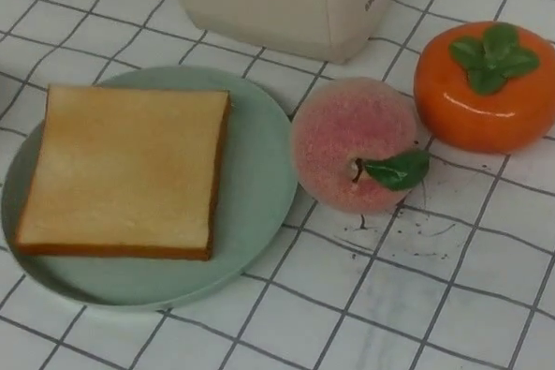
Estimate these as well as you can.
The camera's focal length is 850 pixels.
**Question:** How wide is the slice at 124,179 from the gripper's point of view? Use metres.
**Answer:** Approx. 0.112m

